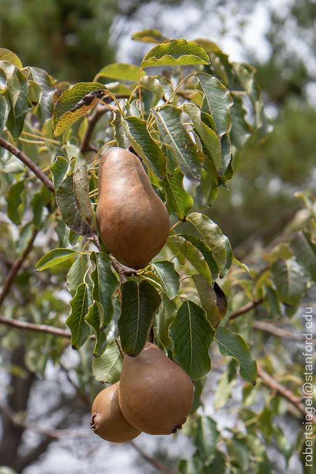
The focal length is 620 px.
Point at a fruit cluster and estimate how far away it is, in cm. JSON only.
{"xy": [144, 398], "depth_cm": 49.7}
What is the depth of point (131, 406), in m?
0.501
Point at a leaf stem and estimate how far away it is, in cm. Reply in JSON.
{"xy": [178, 86], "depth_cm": 61.1}
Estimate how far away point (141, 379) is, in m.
0.507
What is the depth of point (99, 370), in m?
0.600
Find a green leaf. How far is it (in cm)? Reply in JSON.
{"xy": [192, 339], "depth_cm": 56.1}
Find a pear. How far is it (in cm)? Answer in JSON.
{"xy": [129, 210], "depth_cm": 49.8}
